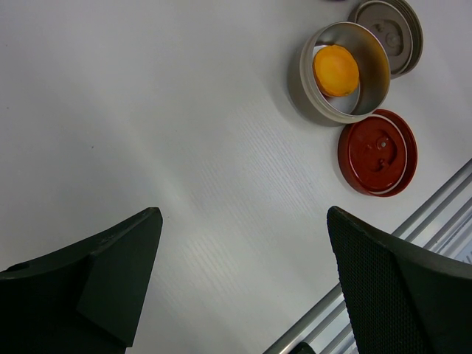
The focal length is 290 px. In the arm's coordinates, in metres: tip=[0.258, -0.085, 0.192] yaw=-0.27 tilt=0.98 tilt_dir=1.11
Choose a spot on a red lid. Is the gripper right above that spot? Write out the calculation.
Red lid: at (377, 153)
Going straight down, the gripper lands at: (199, 207)
Offset right in the image ~ 0.242 m
Offset up in the image ~ 0.072 m
Image right, in the arm's axes = (cos(yaw), sin(yaw)) = (cos(-0.27), sin(-0.27)) = (0.964, -0.267)
Image up, in the arm's axes = (-sin(yaw), cos(yaw)) = (0.267, 0.964)
Move = offset right * image right + offset up * image up = 0.242 * (0.964, -0.267) + 0.072 * (0.267, 0.964) = (0.253, 0.005) m
New position = tip + move = (0.258, -0.085) + (0.253, 0.005) = (0.511, -0.080) m
Length of the move = sqrt(0.253**2 + 0.005**2) = 0.253 m
Lined up (within 0.02 m)? 0.253 >= 0.02, so no
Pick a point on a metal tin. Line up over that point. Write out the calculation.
Metal tin: at (392, 20)
Going straight down, the gripper lands at: (199, 207)
Offset right in the image ~ 0.268 m
Offset up in the image ~ 0.262 m
Image right, in the arm's axes = (cos(yaw), sin(yaw)) = (cos(-0.27), sin(-0.27)) = (0.964, -0.267)
Image up, in the arm's axes = (-sin(yaw), cos(yaw)) = (0.267, 0.964)
Move = offset right * image right + offset up * image up = 0.268 * (0.964, -0.267) + 0.262 * (0.267, 0.964) = (0.328, 0.181) m
New position = tip + move = (0.258, -0.085) + (0.328, 0.181) = (0.586, 0.096) m
Length of the move = sqrt(0.328**2 + 0.181**2) = 0.375 m
Lined up already (within 0.02 m)? 0.375 >= 0.02, so no
